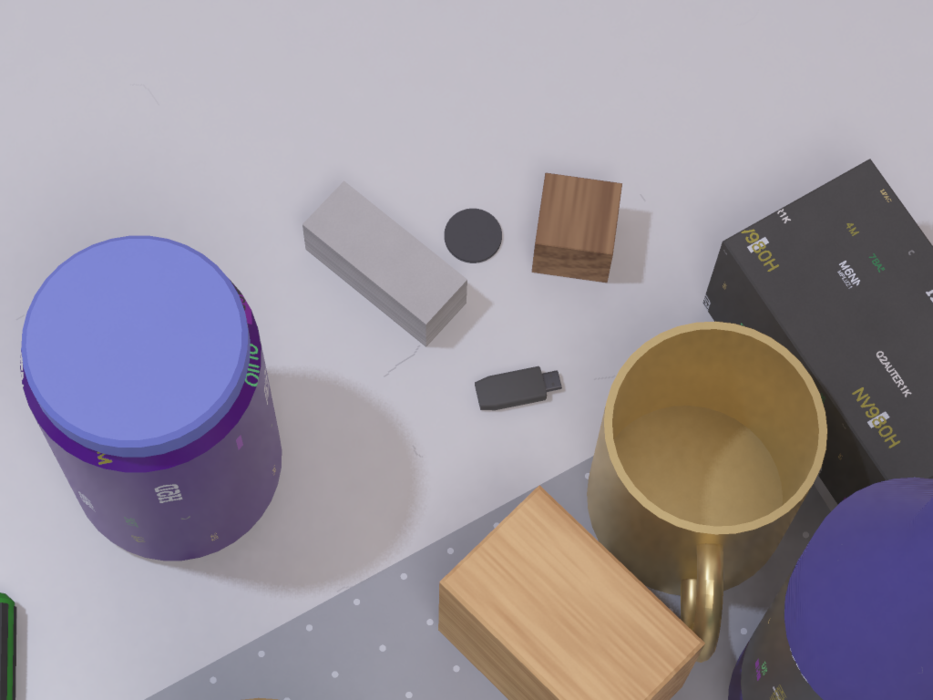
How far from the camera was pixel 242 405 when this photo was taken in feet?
2.61

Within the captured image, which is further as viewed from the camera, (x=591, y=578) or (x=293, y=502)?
(x=293, y=502)

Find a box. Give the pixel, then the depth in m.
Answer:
(845, 319), 0.875 m

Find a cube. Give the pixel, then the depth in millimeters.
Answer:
[577,227], 927 millimeters

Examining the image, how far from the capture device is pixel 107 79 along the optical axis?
982 mm

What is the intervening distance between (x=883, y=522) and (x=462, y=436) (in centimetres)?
27.3

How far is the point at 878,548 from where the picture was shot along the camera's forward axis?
68.3 centimetres

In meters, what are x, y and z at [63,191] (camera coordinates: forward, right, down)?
(0.964, -0.171, -0.067)

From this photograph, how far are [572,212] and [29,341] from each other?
0.814 ft

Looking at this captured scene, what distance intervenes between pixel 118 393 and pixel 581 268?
0.24 meters

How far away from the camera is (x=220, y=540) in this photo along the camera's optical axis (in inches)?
35.21

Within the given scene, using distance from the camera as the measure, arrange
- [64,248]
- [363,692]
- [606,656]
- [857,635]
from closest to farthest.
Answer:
[857,635] < [606,656] < [363,692] < [64,248]

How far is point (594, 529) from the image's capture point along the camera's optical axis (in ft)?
3.00

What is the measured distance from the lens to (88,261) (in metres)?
0.79

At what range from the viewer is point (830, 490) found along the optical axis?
0.92m

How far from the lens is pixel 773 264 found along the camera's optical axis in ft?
2.90

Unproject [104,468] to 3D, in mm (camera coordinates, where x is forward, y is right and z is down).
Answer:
(789, -126, 41)

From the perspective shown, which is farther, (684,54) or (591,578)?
(684,54)
